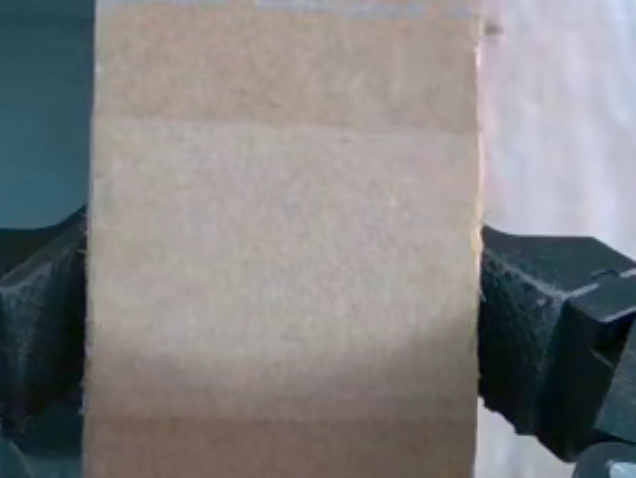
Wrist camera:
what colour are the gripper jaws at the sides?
the gripper jaws are black.
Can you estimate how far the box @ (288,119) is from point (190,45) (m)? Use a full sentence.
The Euclidean distance from point (190,45) to the box @ (288,119) measures 0.015 m.
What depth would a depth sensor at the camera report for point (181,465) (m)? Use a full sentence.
Point (181,465) sits 0.123 m from the camera.
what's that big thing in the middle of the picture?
a piece of cardboard
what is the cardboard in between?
the two gripper jaws
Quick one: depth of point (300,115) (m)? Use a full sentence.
The depth of point (300,115) is 0.122 m.
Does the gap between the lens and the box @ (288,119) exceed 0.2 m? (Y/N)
N
